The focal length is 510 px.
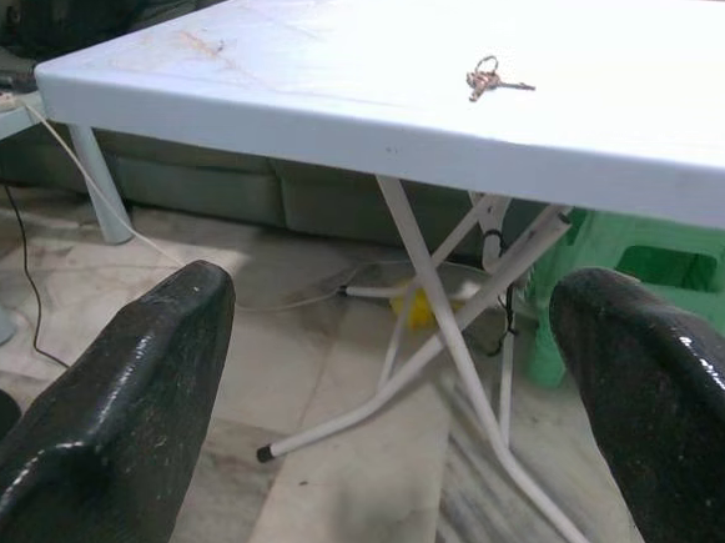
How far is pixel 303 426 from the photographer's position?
977 mm

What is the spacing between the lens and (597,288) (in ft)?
0.29

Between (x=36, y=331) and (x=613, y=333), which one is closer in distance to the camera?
(x=613, y=333)

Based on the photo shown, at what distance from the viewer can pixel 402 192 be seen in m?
0.59

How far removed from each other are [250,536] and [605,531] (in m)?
0.58

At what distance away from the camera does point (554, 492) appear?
88.9 centimetres

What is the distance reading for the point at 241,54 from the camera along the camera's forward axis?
16.87 inches

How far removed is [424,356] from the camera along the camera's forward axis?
30.48 inches

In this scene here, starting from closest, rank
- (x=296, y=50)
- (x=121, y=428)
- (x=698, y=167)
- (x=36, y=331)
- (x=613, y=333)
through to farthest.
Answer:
1. (x=121, y=428)
2. (x=613, y=333)
3. (x=698, y=167)
4. (x=296, y=50)
5. (x=36, y=331)

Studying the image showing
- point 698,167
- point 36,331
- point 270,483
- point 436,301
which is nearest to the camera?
point 698,167

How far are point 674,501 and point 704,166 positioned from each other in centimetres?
28.8

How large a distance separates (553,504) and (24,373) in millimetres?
1057

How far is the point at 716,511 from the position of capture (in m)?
0.06

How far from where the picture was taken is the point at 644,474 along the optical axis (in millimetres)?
74

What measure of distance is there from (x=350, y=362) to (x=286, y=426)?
0.20m

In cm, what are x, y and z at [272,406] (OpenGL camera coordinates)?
(-18.0, -27.0, -101.1)

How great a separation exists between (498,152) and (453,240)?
707 millimetres

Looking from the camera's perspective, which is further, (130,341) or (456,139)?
(456,139)

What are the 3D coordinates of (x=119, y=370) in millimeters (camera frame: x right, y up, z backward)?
(-30, -12, -63)

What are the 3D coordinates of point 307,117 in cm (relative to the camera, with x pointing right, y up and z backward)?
(-3.9, 10.6, -34.9)

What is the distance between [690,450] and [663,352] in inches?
0.49

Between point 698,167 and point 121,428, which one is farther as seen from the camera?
point 698,167

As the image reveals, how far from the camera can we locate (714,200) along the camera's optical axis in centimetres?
30.1
